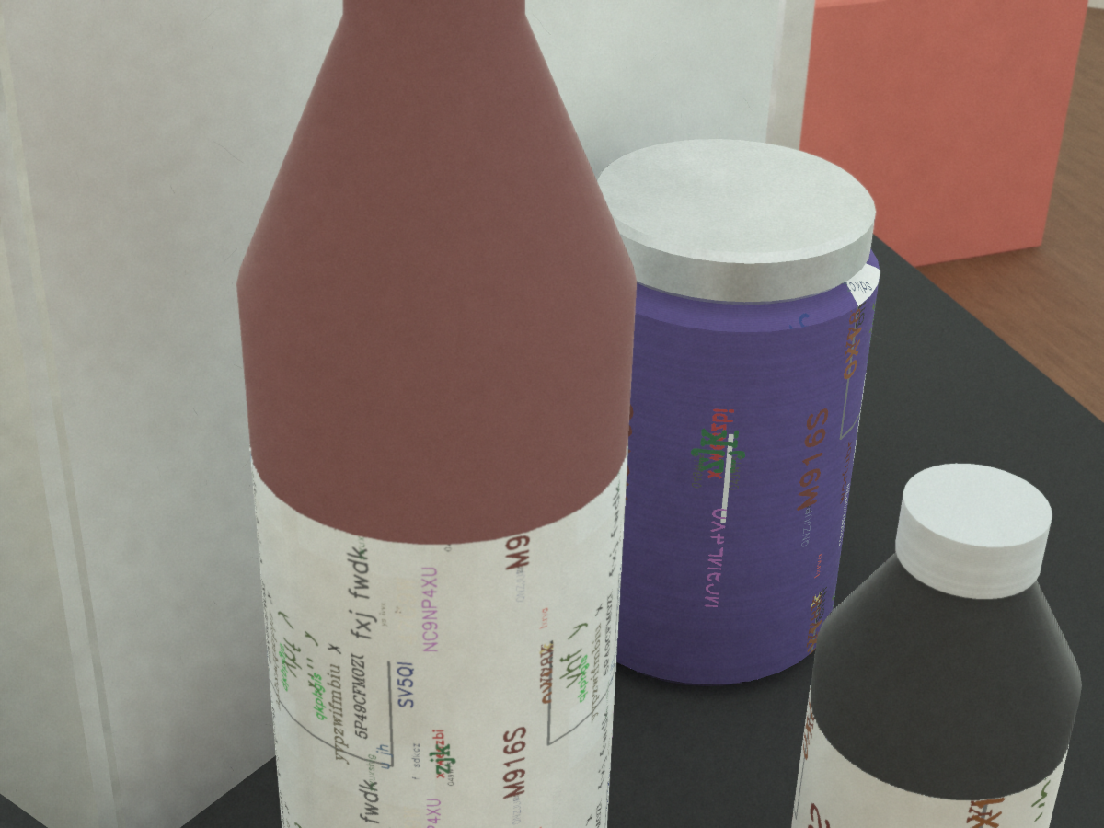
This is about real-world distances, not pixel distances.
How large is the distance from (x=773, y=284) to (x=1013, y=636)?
122 millimetres

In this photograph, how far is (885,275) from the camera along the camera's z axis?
73.8 cm

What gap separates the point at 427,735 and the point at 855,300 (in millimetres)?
181

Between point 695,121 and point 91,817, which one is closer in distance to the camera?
point 91,817

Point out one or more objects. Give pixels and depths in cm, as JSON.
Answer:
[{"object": "jar", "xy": [738, 401], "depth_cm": 44.7}]

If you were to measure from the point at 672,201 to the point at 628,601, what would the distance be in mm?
117

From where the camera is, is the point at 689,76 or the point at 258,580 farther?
the point at 689,76

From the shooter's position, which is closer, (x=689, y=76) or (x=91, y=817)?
(x=91, y=817)

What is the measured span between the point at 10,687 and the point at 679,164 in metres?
0.227

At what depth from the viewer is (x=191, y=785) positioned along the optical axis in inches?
17.76

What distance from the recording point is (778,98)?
6.574ft

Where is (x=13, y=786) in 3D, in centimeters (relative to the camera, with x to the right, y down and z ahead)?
(-14.4, 10.0, 45.5)

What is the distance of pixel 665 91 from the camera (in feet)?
1.718

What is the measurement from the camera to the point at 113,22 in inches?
13.54

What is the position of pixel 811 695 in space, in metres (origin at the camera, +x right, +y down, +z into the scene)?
(0.058, 0.063, 0.378)

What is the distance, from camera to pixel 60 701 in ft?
1.366

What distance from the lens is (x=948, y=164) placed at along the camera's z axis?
7.468 ft

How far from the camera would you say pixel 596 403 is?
313 mm
